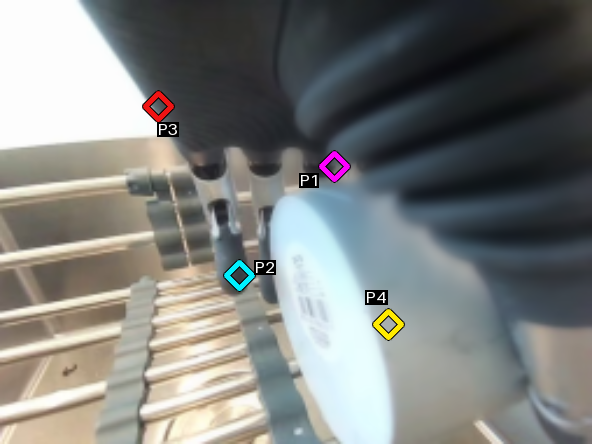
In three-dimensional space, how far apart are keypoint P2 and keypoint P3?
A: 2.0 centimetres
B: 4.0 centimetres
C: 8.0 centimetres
C: 8.0 centimetres
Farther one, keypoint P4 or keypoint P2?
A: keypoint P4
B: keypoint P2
B: keypoint P2
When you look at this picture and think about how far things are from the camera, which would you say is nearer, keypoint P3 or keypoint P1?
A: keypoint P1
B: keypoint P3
B: keypoint P3
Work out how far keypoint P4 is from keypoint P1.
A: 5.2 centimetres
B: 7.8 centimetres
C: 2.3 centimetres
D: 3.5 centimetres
B: 7.8 centimetres
